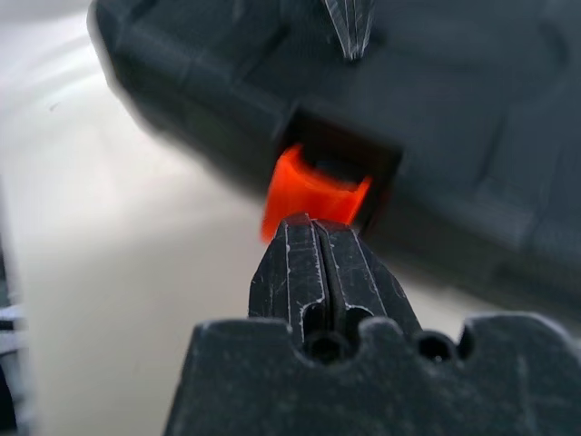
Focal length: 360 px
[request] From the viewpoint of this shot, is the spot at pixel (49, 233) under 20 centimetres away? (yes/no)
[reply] Yes
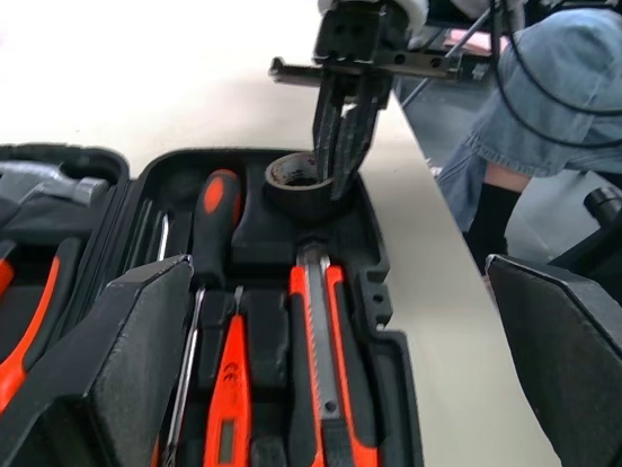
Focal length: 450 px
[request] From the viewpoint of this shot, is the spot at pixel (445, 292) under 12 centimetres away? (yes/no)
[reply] No
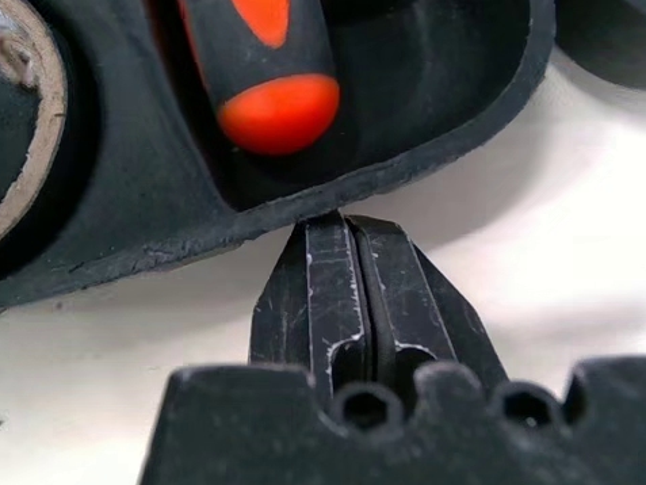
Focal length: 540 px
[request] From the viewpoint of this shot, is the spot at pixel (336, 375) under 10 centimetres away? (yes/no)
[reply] Yes
